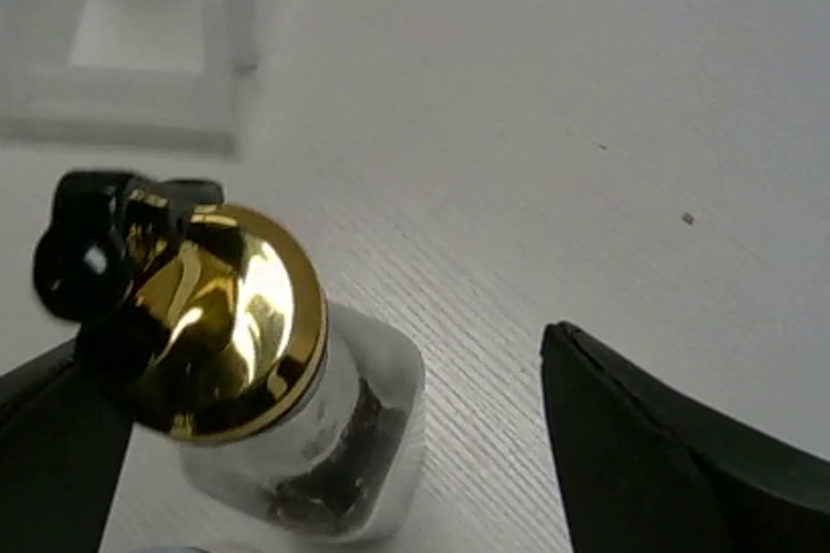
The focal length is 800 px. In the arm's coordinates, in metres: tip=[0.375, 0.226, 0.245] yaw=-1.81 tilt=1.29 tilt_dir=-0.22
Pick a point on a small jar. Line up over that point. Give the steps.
Small jar: at (284, 391)
Where the gripper would land: (339, 339)
Error right in the image ~ -0.004 m
Error up in the image ~ -0.018 m
Image right, in the arm's axes = (cos(yaw), sin(yaw)) = (cos(-1.81), sin(-1.81)) = (-0.237, -0.972)
Image up, in the arm's axes = (-sin(yaw), cos(yaw)) = (0.972, -0.237)
Move = error right * image right + error up * image up = -0.004 * (-0.237, -0.972) + (-0.018) * (0.972, -0.237) = (-0.017, 0.008) m
Goal = tip + move = (0.375, 0.226) + (-0.017, 0.008) = (0.358, 0.234) m
Distance to move = sqrt((-0.017)**2 + 0.008**2) = 0.019 m
Lined up before moving (within 0.02 m)? 0.019 < 0.02, so yes
